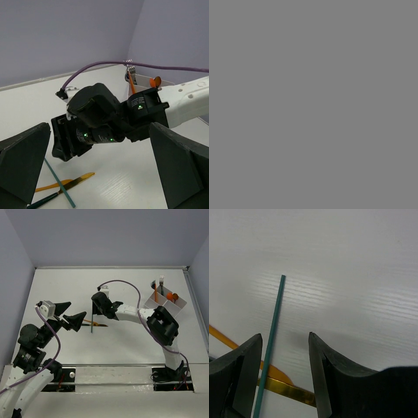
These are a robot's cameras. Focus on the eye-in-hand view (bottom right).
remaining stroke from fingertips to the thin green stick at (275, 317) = 0.048 meters
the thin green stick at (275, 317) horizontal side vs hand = left
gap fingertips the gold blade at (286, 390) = 0.091 meters
